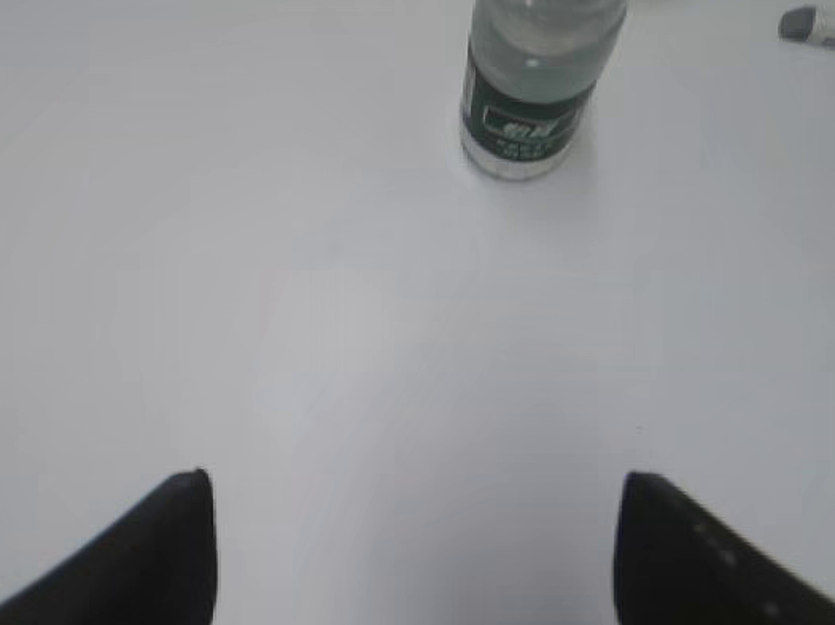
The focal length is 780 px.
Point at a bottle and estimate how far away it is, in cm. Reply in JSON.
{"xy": [547, 21], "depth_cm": 29.4}
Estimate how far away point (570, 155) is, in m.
0.405
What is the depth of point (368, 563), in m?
0.351
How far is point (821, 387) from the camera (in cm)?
37.0
